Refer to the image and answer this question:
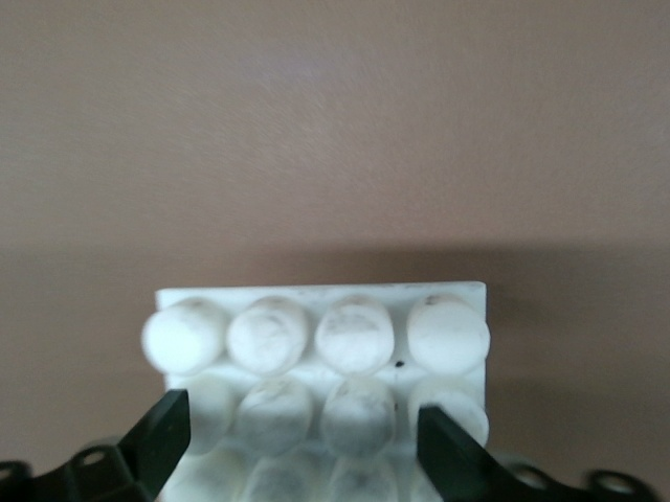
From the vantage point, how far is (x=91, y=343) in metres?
0.180

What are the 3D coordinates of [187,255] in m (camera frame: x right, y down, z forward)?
(-0.063, 0.001, 0.170)

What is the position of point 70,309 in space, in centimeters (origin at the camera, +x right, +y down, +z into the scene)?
(-11.9, 2.5, 17.9)

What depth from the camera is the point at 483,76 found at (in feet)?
0.491

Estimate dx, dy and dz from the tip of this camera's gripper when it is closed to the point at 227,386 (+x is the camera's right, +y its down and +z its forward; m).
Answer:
(-0.028, -0.013, -0.022)

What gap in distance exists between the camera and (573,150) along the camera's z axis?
0.491 ft

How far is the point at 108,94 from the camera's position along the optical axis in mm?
166

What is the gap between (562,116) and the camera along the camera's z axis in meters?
0.149

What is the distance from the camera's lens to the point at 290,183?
16.2cm

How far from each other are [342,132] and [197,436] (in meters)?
0.122

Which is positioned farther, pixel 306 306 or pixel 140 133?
pixel 140 133

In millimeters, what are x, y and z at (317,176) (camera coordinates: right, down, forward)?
(-8, -30, 161)

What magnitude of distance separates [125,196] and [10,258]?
0.206ft

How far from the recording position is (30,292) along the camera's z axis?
18.0 centimetres

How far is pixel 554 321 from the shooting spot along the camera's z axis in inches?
6.21

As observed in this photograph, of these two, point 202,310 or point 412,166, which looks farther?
point 412,166

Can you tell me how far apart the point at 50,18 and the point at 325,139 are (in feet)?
0.406

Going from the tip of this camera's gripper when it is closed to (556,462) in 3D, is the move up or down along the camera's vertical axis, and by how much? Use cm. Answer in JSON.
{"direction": "down", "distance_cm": 2.7}

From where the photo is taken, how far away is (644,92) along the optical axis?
145 millimetres

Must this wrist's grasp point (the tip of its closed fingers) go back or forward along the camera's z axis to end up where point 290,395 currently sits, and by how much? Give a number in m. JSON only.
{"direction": "back", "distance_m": 0.028}

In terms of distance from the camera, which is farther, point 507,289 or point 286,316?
point 507,289

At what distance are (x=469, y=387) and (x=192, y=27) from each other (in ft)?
0.558

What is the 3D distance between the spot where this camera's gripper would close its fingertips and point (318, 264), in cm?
5.5

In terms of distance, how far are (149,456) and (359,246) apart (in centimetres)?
10.0
